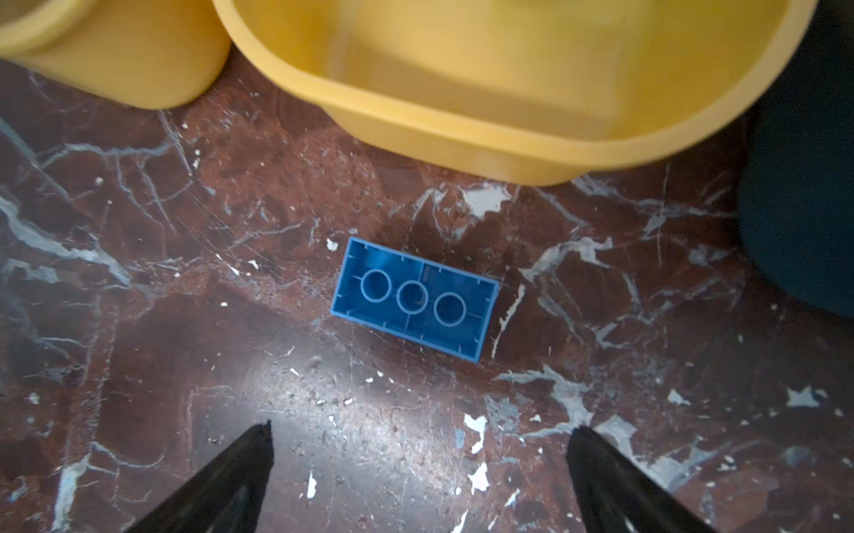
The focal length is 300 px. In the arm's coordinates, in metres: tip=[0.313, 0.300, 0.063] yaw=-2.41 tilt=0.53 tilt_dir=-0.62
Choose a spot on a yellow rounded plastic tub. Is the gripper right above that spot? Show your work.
Yellow rounded plastic tub: at (520, 91)
Where the gripper would land: (426, 385)
Error right in the image ~ 0.045 m
Error up in the image ~ 0.129 m
Image right, in the arm's axes = (cos(yaw), sin(yaw)) = (cos(-2.41), sin(-2.41)) = (-0.744, -0.668)
Image up, in the arm's axes = (-sin(yaw), cos(yaw)) = (0.668, -0.744)
Move = error right * image right + error up * image up = 0.045 * (-0.744, -0.668) + 0.129 * (0.668, -0.744) = (0.053, -0.126) m
Target = tip + move = (0.313, 0.300) + (0.053, -0.126) = (0.366, 0.174) m
Distance to move = sqrt(0.053**2 + (-0.126)**2) = 0.137 m
Lined up (within 0.02 m)? 0.137 >= 0.02, so no
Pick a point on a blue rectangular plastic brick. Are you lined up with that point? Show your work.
Blue rectangular plastic brick: at (404, 295)
Where the gripper would land: (426, 385)
Error right in the image ~ -0.007 m
Error up in the image ~ 0.041 m
Image right, in the arm's axes = (cos(yaw), sin(yaw)) = (cos(-2.41), sin(-2.41)) = (-0.744, -0.668)
Image up, in the arm's axes = (-sin(yaw), cos(yaw)) = (0.668, -0.744)
Move = error right * image right + error up * image up = -0.007 * (-0.744, -0.668) + 0.041 * (0.668, -0.744) = (0.033, -0.026) m
Target = tip + move = (0.313, 0.300) + (0.033, -0.026) = (0.346, 0.274) m
Distance to move = sqrt(0.033**2 + (-0.026)**2) = 0.042 m
Lined up (within 0.02 m)? 0.042 >= 0.02, so no
